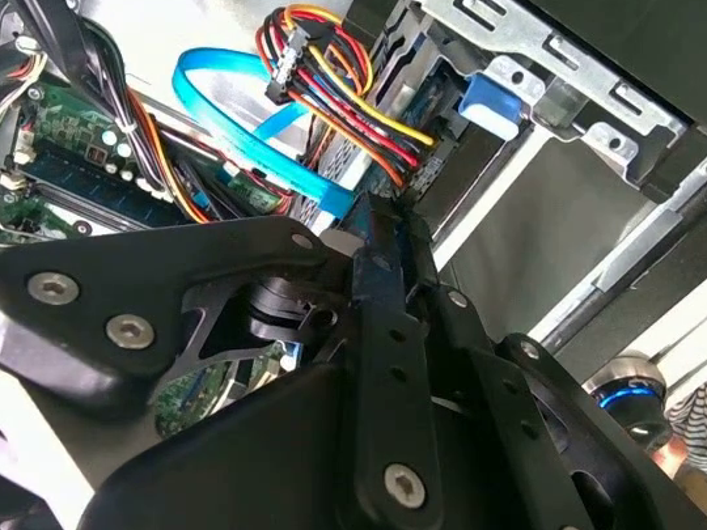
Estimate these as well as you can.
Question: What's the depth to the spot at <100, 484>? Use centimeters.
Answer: 6.1 centimeters

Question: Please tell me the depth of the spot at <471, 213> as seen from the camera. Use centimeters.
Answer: 16.4 centimeters

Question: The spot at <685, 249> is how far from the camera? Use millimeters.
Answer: 148 millimeters

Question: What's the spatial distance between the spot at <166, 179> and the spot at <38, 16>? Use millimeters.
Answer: 95 millimeters

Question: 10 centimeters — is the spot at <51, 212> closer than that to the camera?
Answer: No

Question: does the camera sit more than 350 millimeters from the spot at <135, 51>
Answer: No

